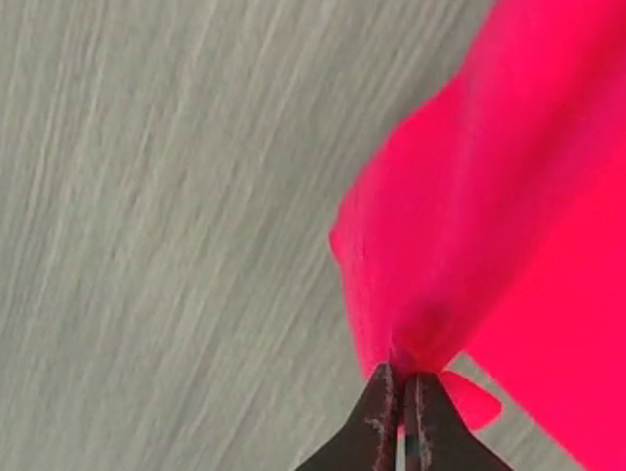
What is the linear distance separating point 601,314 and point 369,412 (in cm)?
11.7

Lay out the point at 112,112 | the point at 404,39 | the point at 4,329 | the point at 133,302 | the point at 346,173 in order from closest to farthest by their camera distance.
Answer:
the point at 404,39
the point at 346,173
the point at 112,112
the point at 133,302
the point at 4,329

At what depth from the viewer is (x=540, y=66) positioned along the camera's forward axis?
0.637ft

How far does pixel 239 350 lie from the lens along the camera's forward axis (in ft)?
0.949

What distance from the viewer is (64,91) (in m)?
0.300

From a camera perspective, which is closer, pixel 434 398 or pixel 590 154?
pixel 434 398

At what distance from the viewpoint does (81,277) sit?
1.072 ft

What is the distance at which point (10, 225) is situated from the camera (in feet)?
1.123

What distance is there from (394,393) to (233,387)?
0.176 metres

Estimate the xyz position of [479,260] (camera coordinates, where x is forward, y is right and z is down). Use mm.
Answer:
(217, 49, 7)

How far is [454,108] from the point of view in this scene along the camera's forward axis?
0.698 feet

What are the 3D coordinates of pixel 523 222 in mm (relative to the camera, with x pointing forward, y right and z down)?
(210, 60, -4)

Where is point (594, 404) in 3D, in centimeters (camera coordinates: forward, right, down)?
(21.6, 8.5, 5.1)

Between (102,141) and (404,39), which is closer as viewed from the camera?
(404,39)

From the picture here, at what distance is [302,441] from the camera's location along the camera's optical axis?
0.285 meters

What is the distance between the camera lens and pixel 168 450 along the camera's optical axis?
330 millimetres

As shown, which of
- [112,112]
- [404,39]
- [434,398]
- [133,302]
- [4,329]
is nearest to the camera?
[434,398]

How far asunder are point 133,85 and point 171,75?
0.018 meters

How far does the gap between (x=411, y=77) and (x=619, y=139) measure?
62mm

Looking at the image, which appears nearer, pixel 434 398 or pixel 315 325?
pixel 434 398

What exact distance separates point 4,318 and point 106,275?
78 mm

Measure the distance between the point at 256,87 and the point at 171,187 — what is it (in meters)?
0.055

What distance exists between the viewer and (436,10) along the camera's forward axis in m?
0.210
